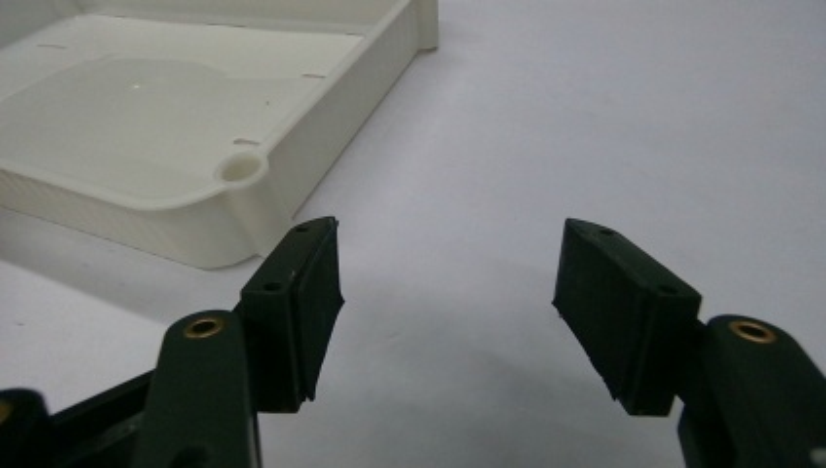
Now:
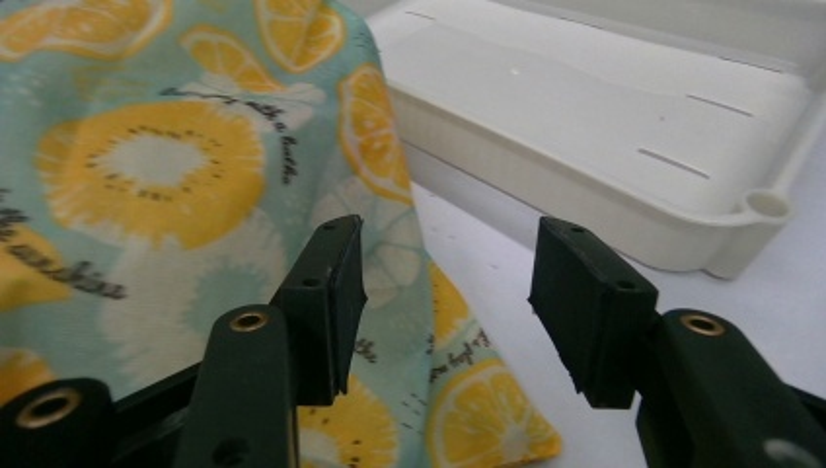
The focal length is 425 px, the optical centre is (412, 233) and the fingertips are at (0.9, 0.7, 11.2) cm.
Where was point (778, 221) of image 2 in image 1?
[244, 183]
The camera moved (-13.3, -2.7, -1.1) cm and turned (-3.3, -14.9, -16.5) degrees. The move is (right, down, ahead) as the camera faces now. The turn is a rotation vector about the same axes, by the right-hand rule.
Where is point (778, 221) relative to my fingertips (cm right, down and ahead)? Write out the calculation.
Match in image 1: (244, 183)
Lens distortion: small
Corrected for the turn = (244, 183) rotated by (3.3, 14.9, 16.5) degrees = (383, 134)
Shift in x = 383 - 778 = -395 px
Pixels from centre = 383 - 412 = -29 px
Depth = (focal length * move right - pixels from centre * move ahead) / shift = (425 * (-13.3) - (-29) * (-1.1)) / (-395) = (-5652.5 - 31.9) / (-395) = -5684.4 / (-395) = 14.4 cm
Right of the camera = (x - centre x) * depth / focal length = (778 - 412) * 14.4 / 425 = 12.4 cm
Down from the camera = (y - centre y) * depth / focal length = (221 - 233) * 14.4 / 425 = -0.4 cm
Offset = (right, down, depth) - fingertips = (12.4, -0.4, 14.4) - (0.9, 0.7, 11.2) = (11.5, -1.1, 3.2) cm
Would the fingertips close on that exact spot? no
